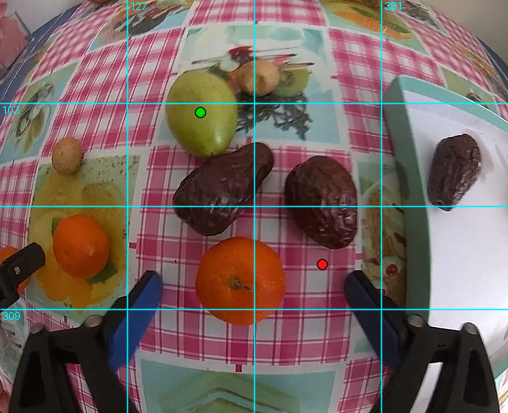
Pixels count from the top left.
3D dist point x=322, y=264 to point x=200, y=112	9.7 cm
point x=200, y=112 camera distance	9.8 cm
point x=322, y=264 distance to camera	11.5 cm
